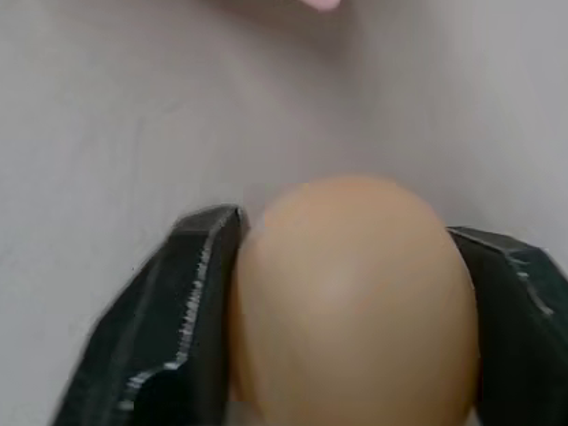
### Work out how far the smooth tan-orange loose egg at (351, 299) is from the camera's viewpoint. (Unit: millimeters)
72 millimeters

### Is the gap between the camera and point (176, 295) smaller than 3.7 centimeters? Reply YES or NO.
NO

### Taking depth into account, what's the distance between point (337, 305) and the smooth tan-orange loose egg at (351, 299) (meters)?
0.002 meters

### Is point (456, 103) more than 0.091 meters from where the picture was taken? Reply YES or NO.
YES

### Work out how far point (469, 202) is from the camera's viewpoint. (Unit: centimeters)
11.1 centimeters

